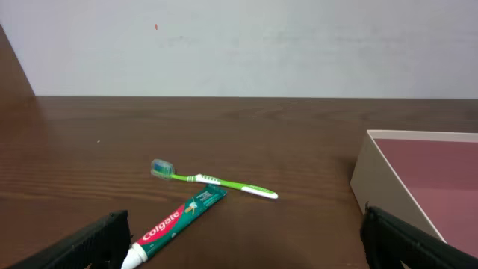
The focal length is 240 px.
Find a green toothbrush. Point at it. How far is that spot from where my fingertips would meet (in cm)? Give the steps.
Where the fingertips would meet: at (238, 220), depth ~ 9.5 cm
Green toothbrush: at (216, 181), depth ~ 34.5 cm
Ahead = object depth - fingertip depth = 34.5 - 9.5 = 25.0 cm
Right of the fingertips ~ -3.3 cm
Down from the fingertips ~ 3.3 cm
Distance = sqrt(ahead**2 + right**2 + down**2) = sqrt(25.0**2 + (-3.3)**2 + 3.3**2) = 25.4 cm
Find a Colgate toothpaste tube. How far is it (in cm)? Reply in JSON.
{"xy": [179, 220], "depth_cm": 27.8}
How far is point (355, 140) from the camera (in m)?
0.451
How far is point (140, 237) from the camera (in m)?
0.279
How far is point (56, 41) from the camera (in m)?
0.563
